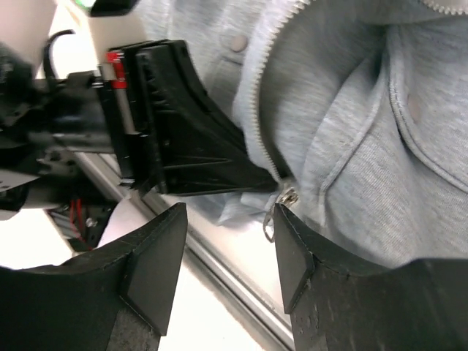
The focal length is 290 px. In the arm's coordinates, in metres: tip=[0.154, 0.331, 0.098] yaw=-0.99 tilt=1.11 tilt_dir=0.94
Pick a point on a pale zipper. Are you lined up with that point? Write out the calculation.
Pale zipper: pixel (288, 197)
Where the gripper would land if it went straight down: (292, 209)
Error right in the image ≈ 0.000 m
Error up in the image ≈ 0.009 m
Image right, in the arm's axes = (cos(yaw), sin(yaw)) = (cos(-0.99), sin(-0.99)) = (0.549, -0.836)
Image up, in the arm's axes = (-sin(yaw), cos(yaw)) = (0.836, 0.549)
Move = error right × image right + error up × image up = 0.000 × (0.549, -0.836) + 0.009 × (0.836, 0.549) = (0.008, 0.005) m
New position = tip + move = (0.154, 0.331) + (0.008, 0.005) = (0.162, 0.336) m
Length of the move = √(0.008² + 0.005²) = 0.009 m
Lined up (within 0.02 m)? 0.009 < 0.02, so yes
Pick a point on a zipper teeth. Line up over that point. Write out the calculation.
Zipper teeth: pixel (452, 11)
Where the gripper would land if it went straight down: (292, 209)
Error right in the image ≈ 0.102 m
Error up in the image ≈ 0.102 m
Image right, in the arm's axes = (cos(yaw), sin(yaw)) = (cos(-0.99), sin(-0.99)) = (0.549, -0.836)
Image up, in the arm's axes = (-sin(yaw), cos(yaw)) = (0.836, 0.549)
Move = error right × image right + error up × image up = 0.102 × (0.549, -0.836) + 0.102 × (0.836, 0.549) = (0.141, -0.029) m
New position = tip + move = (0.154, 0.331) + (0.141, -0.029) = (0.295, 0.302) m
Length of the move = √(0.141² + (-0.029)²) = 0.144 m
Lined up before moving (within 0.02 m)? 0.144 ≥ 0.02, so no
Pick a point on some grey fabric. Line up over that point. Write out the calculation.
Grey fabric: pixel (361, 102)
Where the gripper would land if it went straight down: (292, 209)
Error right in the image ≈ 0.059 m
Error up in the image ≈ 0.058 m
Image right, in the arm's axes = (cos(yaw), sin(yaw)) = (cos(-0.99), sin(-0.99)) = (0.549, -0.836)
Image up, in the arm's axes = (-sin(yaw), cos(yaw)) = (0.836, 0.549)
Move = error right × image right + error up × image up = 0.059 × (0.549, -0.836) + 0.058 × (0.836, 0.549) = (0.081, -0.017) m
New position = tip + move = (0.154, 0.331) + (0.081, -0.017) = (0.235, 0.314) m
Length of the move = √(0.081² + (-0.017)²) = 0.083 m
Lined up before moving (within 0.02 m)? 0.083 ≥ 0.02, so no
